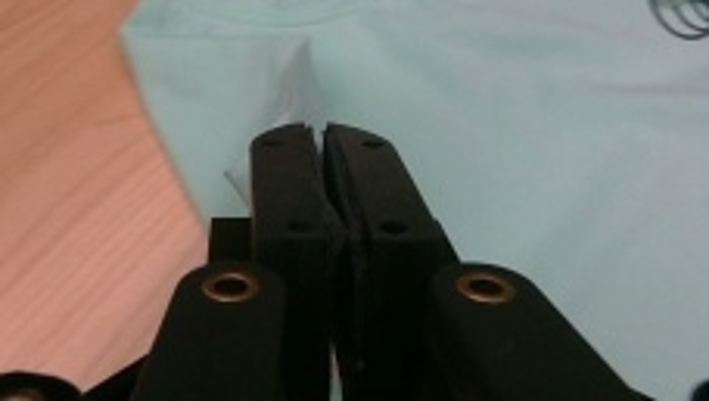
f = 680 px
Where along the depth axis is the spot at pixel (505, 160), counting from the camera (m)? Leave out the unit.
0.206

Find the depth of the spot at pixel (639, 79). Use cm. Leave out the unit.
21.8

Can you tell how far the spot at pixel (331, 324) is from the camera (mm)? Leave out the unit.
87

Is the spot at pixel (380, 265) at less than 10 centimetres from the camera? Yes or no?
yes

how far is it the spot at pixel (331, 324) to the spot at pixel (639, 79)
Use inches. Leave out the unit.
6.6

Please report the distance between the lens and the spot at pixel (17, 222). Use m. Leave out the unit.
0.196

